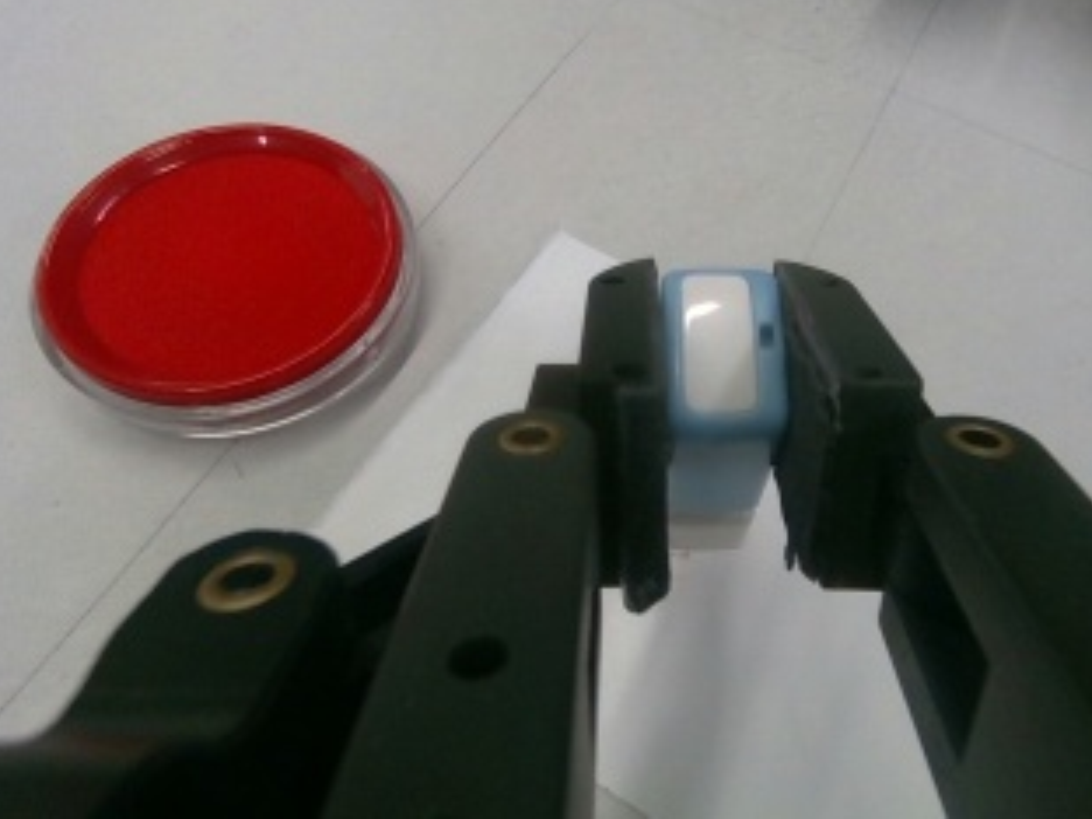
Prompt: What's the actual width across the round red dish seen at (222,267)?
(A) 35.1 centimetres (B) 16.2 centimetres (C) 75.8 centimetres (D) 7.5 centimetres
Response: D

